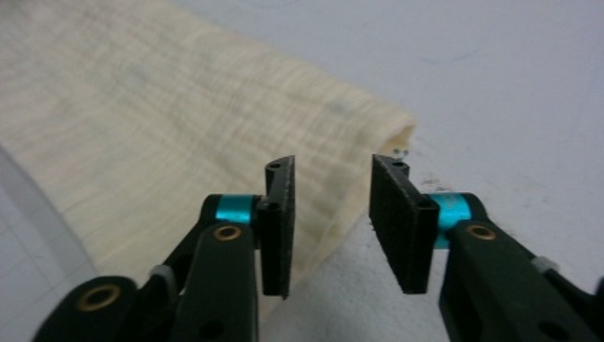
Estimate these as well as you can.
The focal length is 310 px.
z offset pixel (164,174) from pixel (349,270) (centimetres):
2.4
z offset pixel (601,151) from pixel (311,150) (centimetres):
2.9
camera-to-pixel (580,106) distance (centimetres):
18.7
depth reading for pixel (63,271) (centimetres):
12.4
